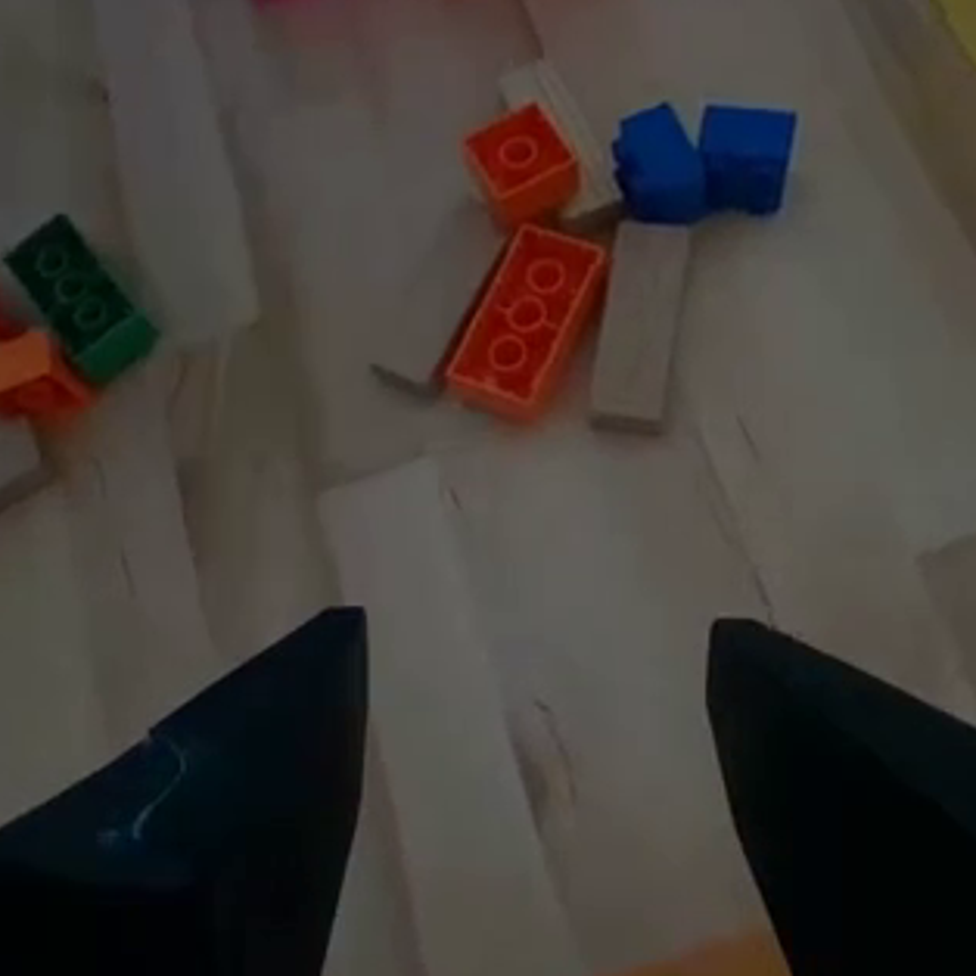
Prompt: Zoomed in at the bottom of this image and scrolling up, which of the green brick located at column 104, row 327 or the blue brick located at column 663, row 172 comes into view first? Answer in JSON.
Response: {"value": "the green brick"}

Prompt: For the shortest reach from an image edge to the green brick located at column 104, row 327, should the arm enter from the left or right edge? Answer in JSON.
Response: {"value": "left"}

Prompt: In the camera image, which way does the gripper travel when it goes straight from the orange brick located at column 545, row 293 over to the green brick located at column 104, row 327: left or right? Answer in JSON.
Response: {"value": "left"}

Prompt: With x growing to the right, is centre_x minus the blue brick located at column 663, row 172's x greater than zero? Answer in JSON.
Response: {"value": "no"}

